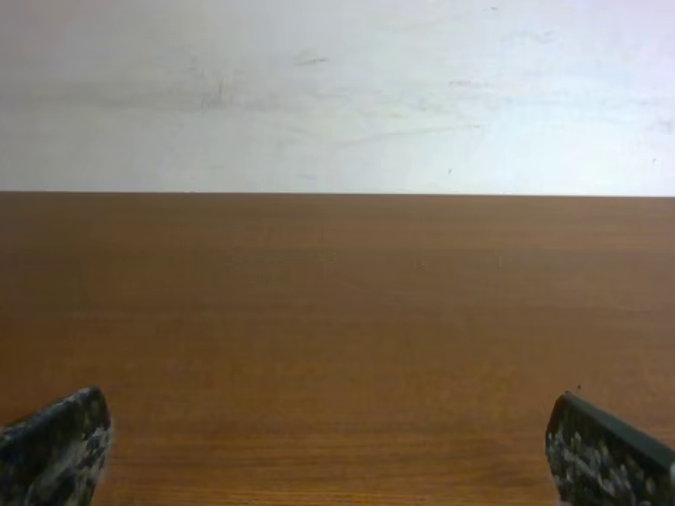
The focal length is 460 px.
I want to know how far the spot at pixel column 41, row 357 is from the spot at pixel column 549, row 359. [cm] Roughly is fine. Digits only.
39
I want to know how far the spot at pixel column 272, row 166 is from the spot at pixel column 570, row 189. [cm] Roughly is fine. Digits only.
41
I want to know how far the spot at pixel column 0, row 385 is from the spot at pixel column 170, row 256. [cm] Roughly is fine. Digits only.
19
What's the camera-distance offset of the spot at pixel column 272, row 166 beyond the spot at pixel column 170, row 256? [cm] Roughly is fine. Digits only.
13
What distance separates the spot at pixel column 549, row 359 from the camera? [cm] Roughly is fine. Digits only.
35
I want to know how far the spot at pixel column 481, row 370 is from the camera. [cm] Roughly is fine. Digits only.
34
